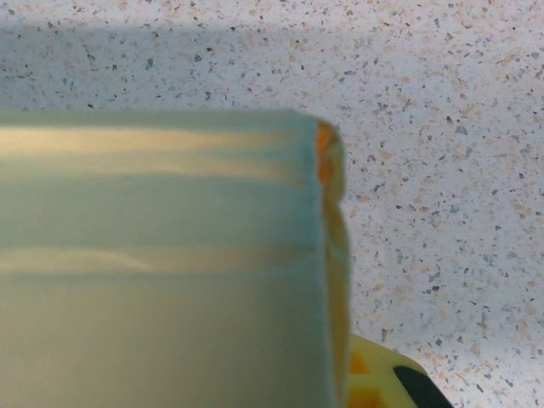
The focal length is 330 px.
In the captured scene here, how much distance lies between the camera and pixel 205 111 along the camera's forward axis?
13.7 cm

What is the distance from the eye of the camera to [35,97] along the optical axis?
0.442 ft

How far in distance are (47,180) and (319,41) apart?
0.13m

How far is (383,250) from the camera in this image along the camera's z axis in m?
0.13

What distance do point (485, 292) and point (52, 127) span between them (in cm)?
18.6

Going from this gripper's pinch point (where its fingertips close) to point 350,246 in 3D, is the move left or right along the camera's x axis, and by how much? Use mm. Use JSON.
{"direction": "right", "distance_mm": 29}

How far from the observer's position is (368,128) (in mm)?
141

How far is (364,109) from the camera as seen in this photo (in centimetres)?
14.3

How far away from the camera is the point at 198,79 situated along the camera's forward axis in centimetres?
14.1

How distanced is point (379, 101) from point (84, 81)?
12.5cm

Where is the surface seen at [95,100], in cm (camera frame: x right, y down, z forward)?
(-7.3, -4.4, 13.6)

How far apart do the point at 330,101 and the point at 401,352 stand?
10.5 centimetres

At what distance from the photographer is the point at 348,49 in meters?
0.15

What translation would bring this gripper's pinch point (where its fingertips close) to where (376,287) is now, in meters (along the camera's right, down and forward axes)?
(0.039, -0.003, 0.037)

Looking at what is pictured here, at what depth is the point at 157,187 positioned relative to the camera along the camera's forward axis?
0.13 m

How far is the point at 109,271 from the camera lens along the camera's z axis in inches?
4.77

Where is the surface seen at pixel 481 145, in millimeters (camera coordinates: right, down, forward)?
(91, -27, 143)

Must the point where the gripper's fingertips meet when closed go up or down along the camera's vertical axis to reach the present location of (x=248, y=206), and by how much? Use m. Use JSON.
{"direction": "up", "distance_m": 0.035}

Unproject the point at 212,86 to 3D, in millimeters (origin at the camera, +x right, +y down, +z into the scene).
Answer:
(-26, -51, 140)

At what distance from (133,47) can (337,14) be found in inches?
3.60

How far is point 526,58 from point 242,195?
0.15 meters

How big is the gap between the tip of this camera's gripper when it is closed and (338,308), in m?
0.04
